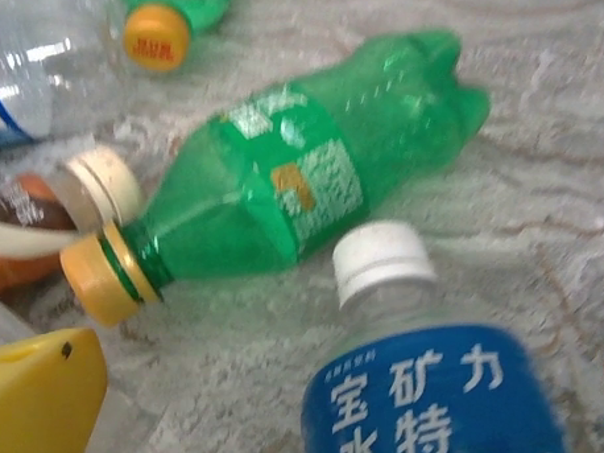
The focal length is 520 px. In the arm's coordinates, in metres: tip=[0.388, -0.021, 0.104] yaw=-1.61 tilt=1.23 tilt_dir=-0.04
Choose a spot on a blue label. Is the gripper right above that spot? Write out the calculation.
Blue label: at (422, 399)
Going straight down, the gripper lands at: (357, 403)
Error right in the image ≈ 0.013 m
Error up in the image ≈ -0.001 m
Image right, in the arm's axes = (cos(yaw), sin(yaw)) = (cos(-1.61), sin(-1.61)) = (-0.039, -0.999)
Image up, in the arm's axes = (-sin(yaw), cos(yaw)) = (0.999, -0.039)
Move = error right × image right + error up × image up = 0.013 × (-0.039, -0.999) + (-0.001) × (0.999, -0.039) = (-0.002, -0.013) m
New position = tip + move = (0.388, -0.021) + (-0.002, -0.013) = (0.386, -0.034) m
Length of the move = √((-0.002)² + (-0.013)²) = 0.013 m
Lined up (within 0.02 m)? 0.013 < 0.02, so yes
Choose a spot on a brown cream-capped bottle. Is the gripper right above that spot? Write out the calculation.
Brown cream-capped bottle: at (7, 226)
Going straight down, the gripper lands at: (357, 403)
Error right in the image ≈ -0.118 m
Error up in the image ≈ 0.065 m
Image right, in the arm's axes = (cos(yaw), sin(yaw)) = (cos(-1.61), sin(-1.61)) = (-0.039, -0.999)
Image up, in the arm's axes = (-sin(yaw), cos(yaw)) = (0.999, -0.039)
Move = error right × image right + error up × image up = -0.118 × (-0.039, -0.999) + 0.065 × (0.999, -0.039) = (0.070, 0.115) m
New position = tip + move = (0.388, -0.021) + (0.070, 0.115) = (0.458, 0.094) m
Length of the move = √(0.070² + 0.115²) = 0.135 m
Lined up (within 0.02 m)? 0.135 ≥ 0.02, so no
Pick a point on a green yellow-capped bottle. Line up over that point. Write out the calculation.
Green yellow-capped bottle: at (311, 174)
Going straight down, the gripper lands at: (357, 403)
Error right in the image ≈ -0.014 m
Error up in the image ≈ 0.073 m
Image right, in the arm's axes = (cos(yaw), sin(yaw)) = (cos(-1.61), sin(-1.61)) = (-0.039, -0.999)
Image up, in the arm's axes = (-sin(yaw), cos(yaw)) = (0.999, -0.039)
Move = error right × image right + error up × image up = -0.014 × (-0.039, -0.999) + 0.073 × (0.999, -0.039) = (0.073, 0.011) m
New position = tip + move = (0.388, -0.021) + (0.073, 0.011) = (0.461, -0.010) m
Length of the move = √(0.073² + 0.011²) = 0.074 m
Lined up already (within 0.02 m)? 0.074 ≥ 0.02, so no
